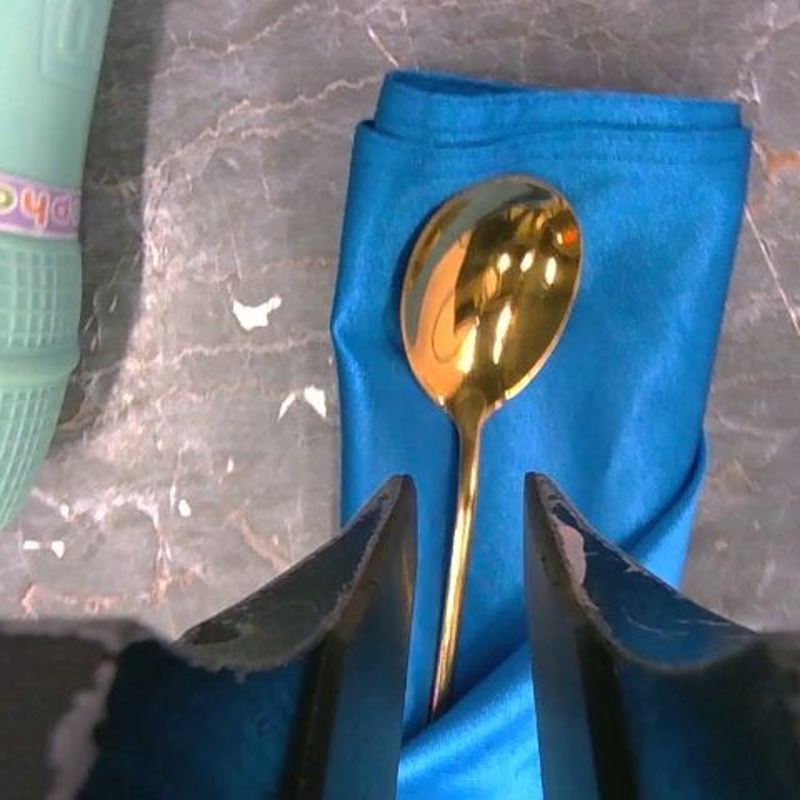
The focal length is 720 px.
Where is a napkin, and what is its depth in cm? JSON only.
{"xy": [639, 154], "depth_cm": 15.0}
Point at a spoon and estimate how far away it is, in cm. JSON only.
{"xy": [497, 254], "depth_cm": 14.3}
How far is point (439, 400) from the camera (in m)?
0.160
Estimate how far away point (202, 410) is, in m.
0.171
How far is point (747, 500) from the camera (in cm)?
20.6
